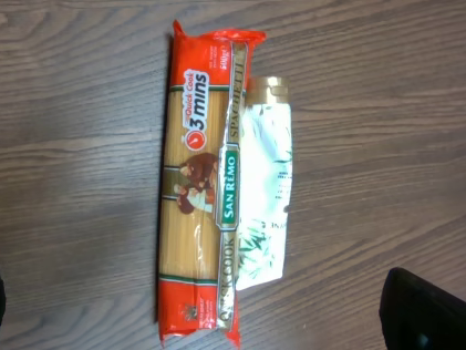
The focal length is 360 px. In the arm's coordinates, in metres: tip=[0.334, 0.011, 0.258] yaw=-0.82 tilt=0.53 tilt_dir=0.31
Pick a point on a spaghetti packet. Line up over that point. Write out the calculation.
Spaghetti packet: pixel (210, 64)
Going straight down, the gripper lands at: (118, 200)
Error right in the picture ≈ 0.080 m
Error up in the picture ≈ 0.128 m
Picture right, in the arm's axes = (cos(yaw), sin(yaw)) = (cos(-0.82), sin(-0.82)) = (0.682, -0.731)
Picture up, in the arm's axes = (-sin(yaw), cos(yaw)) = (0.731, 0.682)
Move = error right × picture right + error up × picture up = 0.080 × (0.682, -0.731) + 0.128 × (0.731, 0.682) = (0.148, 0.029) m
Goal = tip + move = (0.334, 0.011) + (0.148, 0.029) = (0.482, 0.040) m
Length of the move = √(0.148² + 0.029²) = 0.151 m
Lined up before the move (within 0.02 m)? 0.151 ≥ 0.02, so no
